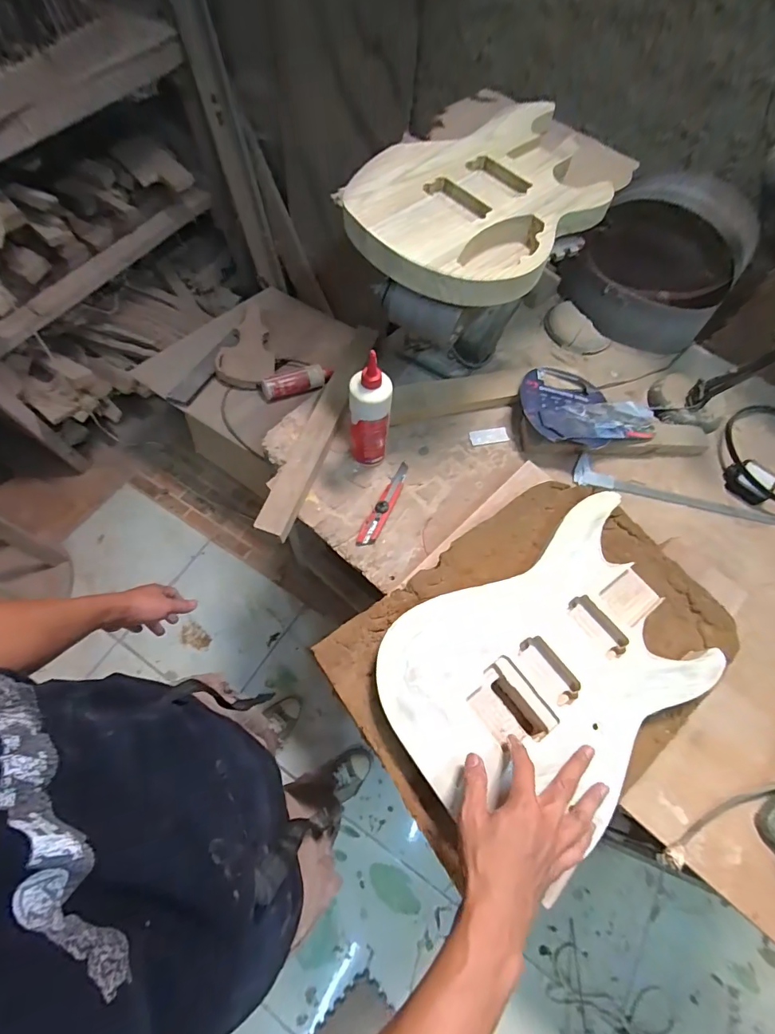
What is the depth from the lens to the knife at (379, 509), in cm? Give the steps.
Opposite edges: (408, 466), (358, 546)
Real size across the view ~ 16.6 cm
Size in the image = sqrt((408 - 358)**2 + (546 - 466)**2) = 94 px
Focal length ~ 450 px
Depth = focal length * real size / size in the image = 450 * 16.6 / 94 = 79.5 cm
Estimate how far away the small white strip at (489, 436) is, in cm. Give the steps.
Opposite edges: (469, 440), (508, 434)
Real size across the view ~ 7.7 cm
Size in the image = sqrt((508 - 469)**2 + (440 - 434)**2) = 39 px
Depth = focal length * real size / size in the image = 450 * 7.7 / 39 = 88.8 cm
